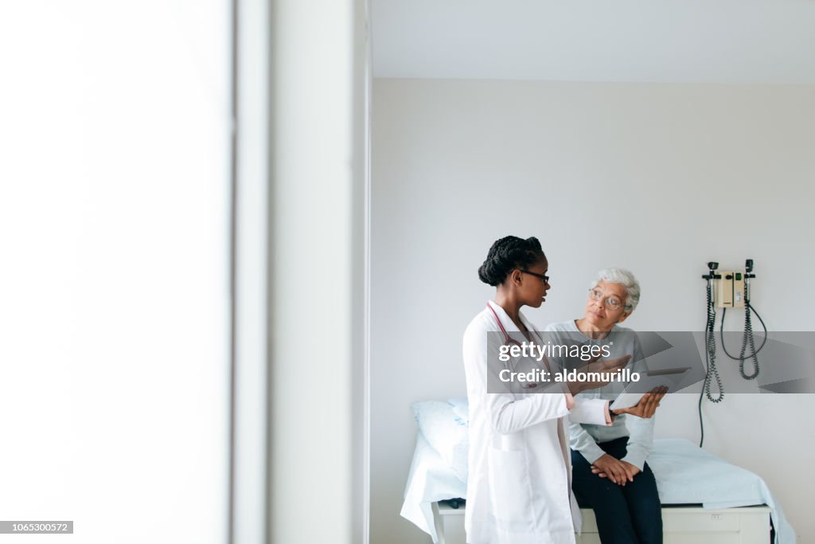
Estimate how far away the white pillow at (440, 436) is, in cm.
216.8
